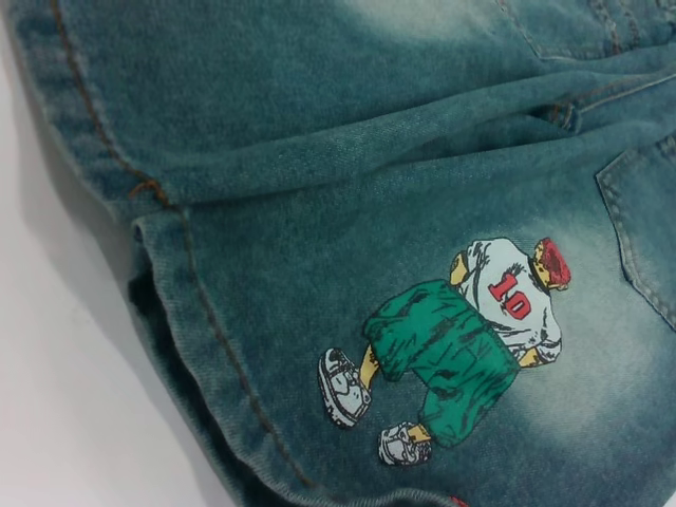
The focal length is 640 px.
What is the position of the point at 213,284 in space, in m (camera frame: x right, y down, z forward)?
(-0.034, 0.008, 0.189)

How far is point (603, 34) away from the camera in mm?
421

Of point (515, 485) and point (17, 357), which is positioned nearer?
point (17, 357)

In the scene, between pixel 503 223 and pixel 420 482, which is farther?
pixel 503 223

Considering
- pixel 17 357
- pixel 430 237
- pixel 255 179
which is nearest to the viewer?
pixel 17 357

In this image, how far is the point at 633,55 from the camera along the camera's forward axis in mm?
404

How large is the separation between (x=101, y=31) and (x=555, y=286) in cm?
21.6

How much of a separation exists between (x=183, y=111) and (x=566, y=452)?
198 mm

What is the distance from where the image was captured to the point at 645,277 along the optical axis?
349mm

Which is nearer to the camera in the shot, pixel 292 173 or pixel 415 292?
pixel 292 173

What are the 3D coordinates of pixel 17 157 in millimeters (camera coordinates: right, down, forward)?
(-85, -27, 175)

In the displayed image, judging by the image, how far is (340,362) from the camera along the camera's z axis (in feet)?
0.694

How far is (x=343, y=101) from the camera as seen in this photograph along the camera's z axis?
0.839 feet

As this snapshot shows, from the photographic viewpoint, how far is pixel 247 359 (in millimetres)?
190

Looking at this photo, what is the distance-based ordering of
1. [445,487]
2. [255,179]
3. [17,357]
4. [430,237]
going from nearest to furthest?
1. [17,357]
2. [255,179]
3. [445,487]
4. [430,237]

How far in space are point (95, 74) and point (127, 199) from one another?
0.153 feet

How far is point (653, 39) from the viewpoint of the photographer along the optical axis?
46.2cm

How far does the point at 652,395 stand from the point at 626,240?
0.278 feet

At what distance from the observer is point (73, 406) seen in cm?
16.2

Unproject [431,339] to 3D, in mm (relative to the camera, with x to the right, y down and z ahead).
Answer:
(37, 30, 236)

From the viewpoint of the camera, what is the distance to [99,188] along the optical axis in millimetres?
171

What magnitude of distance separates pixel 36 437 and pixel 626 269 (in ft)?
0.965

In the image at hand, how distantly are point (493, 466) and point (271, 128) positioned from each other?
0.481 ft
